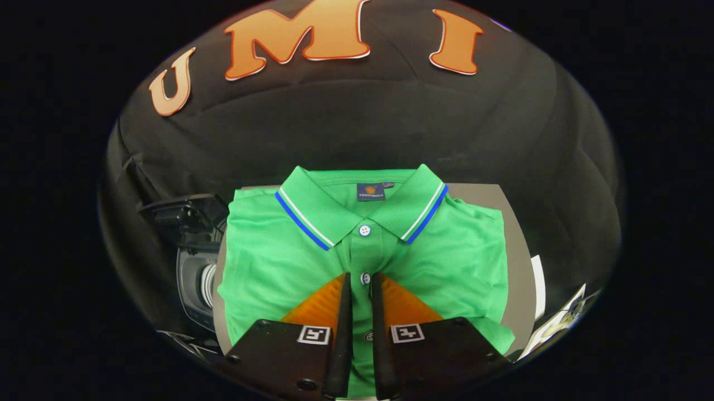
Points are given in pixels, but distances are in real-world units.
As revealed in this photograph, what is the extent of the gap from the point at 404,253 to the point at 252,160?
557mm

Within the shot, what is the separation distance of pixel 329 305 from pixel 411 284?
0.221ft

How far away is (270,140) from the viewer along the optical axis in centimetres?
44.0

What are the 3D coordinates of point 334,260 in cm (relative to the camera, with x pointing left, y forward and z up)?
(2.2, 14.7, -5.1)

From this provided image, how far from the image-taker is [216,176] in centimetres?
51.6

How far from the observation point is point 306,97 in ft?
1.143

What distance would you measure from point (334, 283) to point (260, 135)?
1.631ft

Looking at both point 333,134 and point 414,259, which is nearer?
point 414,259

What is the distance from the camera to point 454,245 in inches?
5.80

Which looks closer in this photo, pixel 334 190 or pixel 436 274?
pixel 436 274

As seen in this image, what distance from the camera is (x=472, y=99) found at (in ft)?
1.161

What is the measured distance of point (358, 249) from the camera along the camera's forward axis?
0.148m

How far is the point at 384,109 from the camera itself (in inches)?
15.80

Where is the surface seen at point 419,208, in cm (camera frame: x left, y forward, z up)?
(-5.4, 16.4, -0.1)

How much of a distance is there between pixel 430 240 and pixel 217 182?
0.746 m

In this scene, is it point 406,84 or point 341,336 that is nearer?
point 341,336

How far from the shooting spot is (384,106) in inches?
15.40

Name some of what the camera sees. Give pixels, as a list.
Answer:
- counter (516,262)
